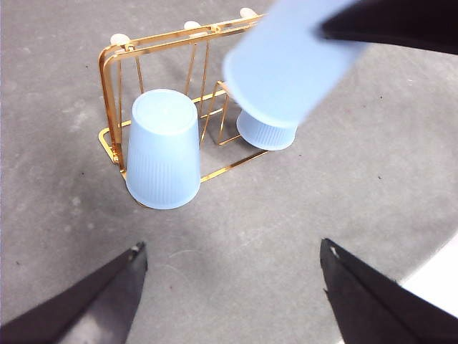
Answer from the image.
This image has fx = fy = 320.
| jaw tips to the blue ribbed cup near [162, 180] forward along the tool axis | 191 mm |
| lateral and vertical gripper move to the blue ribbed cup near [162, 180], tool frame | left: 71 mm / down: 49 mm |
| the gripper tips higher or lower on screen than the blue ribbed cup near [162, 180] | lower |
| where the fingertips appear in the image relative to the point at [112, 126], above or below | below |
